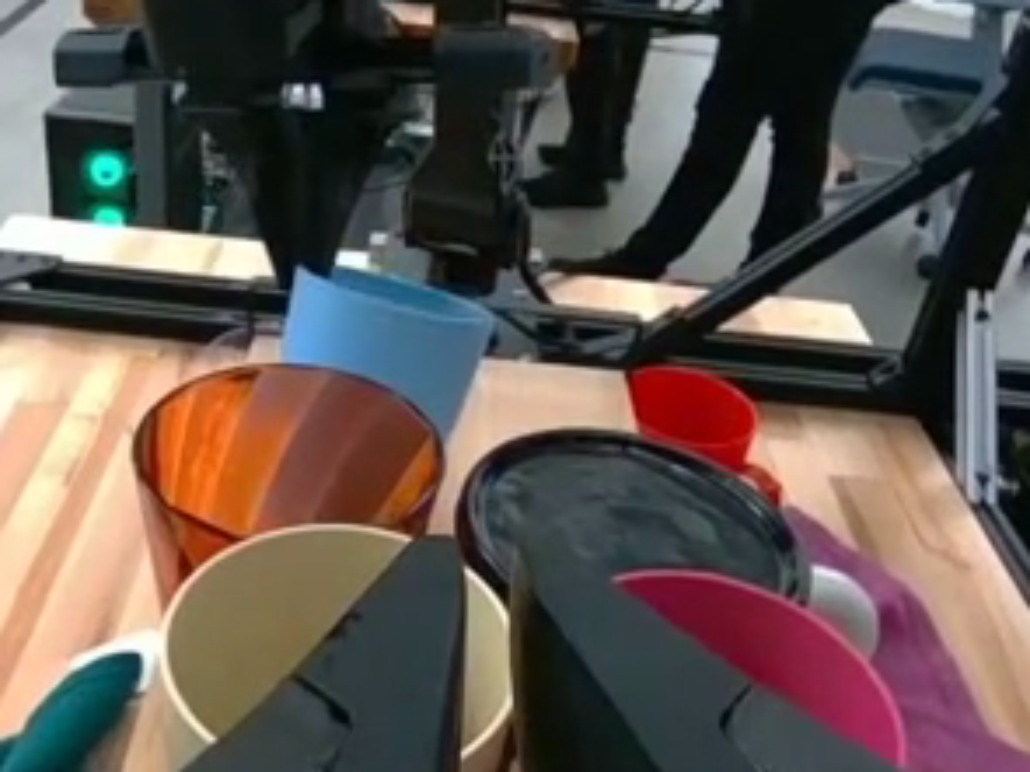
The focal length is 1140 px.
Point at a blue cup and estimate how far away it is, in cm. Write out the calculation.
Location: (378, 330)
Opposite edges: (291, 301), (472, 375)
Apparent size = √((472 − 291)² + (375 − 301)²) = 196 px
True size ≈ 7.2 cm
Depth = focal length × true size / apparent size = 1140 × 7.2 / 196 = 41.9 cm
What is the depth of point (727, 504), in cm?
34.1
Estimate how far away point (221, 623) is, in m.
0.26
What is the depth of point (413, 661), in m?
0.08
